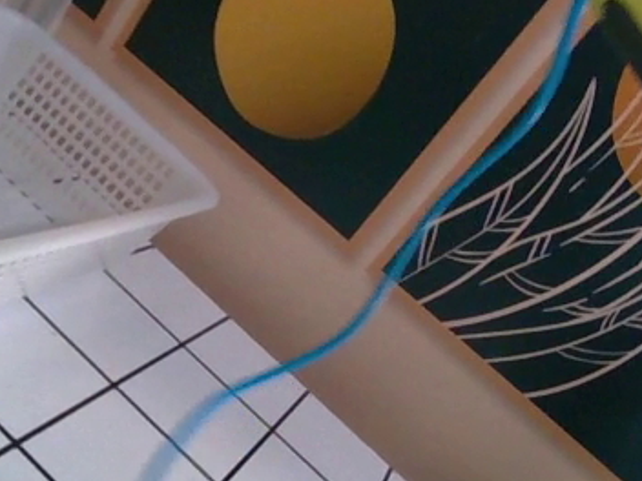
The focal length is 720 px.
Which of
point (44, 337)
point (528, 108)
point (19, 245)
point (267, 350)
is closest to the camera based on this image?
point (19, 245)

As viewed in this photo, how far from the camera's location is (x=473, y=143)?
65.3cm

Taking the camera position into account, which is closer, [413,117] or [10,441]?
[10,441]

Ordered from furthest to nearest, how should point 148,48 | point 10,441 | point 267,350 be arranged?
point 148,48 > point 267,350 > point 10,441

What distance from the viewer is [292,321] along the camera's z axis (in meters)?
0.715

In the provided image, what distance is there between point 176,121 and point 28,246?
0.396 metres

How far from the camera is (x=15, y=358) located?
1.449 ft

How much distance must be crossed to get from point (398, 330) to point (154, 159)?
27.9 centimetres

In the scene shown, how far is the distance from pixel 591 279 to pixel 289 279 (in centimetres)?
27.6

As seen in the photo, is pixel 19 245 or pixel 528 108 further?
pixel 528 108

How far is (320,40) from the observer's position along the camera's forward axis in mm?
681

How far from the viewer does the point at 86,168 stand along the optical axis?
0.610 metres

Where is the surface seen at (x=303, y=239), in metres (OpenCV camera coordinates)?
(-0.018, 0.000, 0.706)

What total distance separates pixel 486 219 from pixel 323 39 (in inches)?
8.79

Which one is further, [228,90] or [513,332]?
[228,90]

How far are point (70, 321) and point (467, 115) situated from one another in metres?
0.381

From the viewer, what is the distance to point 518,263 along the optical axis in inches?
25.73

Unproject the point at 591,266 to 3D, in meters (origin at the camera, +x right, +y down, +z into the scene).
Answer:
(0.233, 0.023, 0.635)

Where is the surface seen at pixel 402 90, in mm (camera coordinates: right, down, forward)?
(72, -135, 665)

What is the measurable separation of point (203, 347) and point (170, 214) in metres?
0.141

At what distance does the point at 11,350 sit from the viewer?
446 mm

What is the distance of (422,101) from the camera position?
66.1 cm

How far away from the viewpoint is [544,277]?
649 mm
